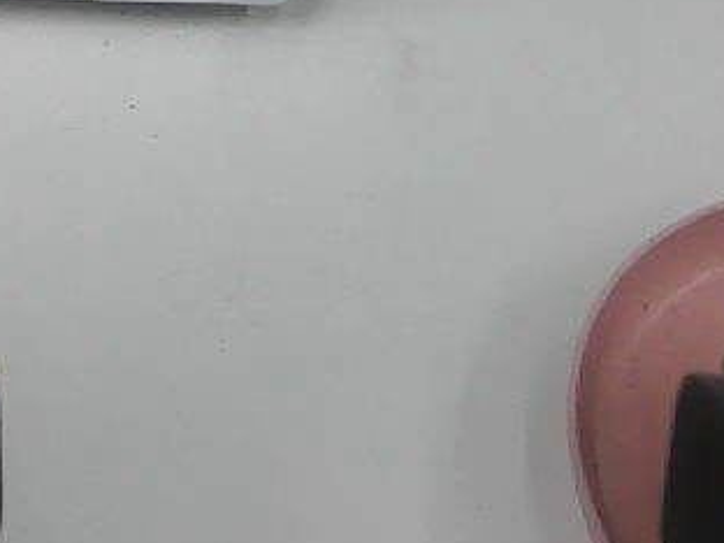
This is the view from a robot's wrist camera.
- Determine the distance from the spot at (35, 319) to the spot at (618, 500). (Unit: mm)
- 214 mm.
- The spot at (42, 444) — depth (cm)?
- 40.1 cm.
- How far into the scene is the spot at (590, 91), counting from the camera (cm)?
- 48.7 cm.
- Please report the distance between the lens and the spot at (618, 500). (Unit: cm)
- 37.1 cm.
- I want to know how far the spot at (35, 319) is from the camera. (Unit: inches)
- 16.9 in.
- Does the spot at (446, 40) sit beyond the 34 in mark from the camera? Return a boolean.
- False
